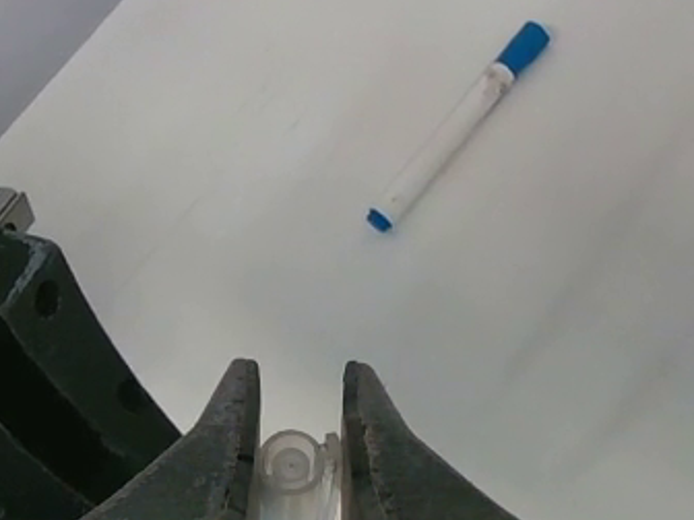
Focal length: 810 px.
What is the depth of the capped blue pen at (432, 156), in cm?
45.1
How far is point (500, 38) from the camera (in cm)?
46.5
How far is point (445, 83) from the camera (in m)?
0.468
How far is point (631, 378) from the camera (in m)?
0.348
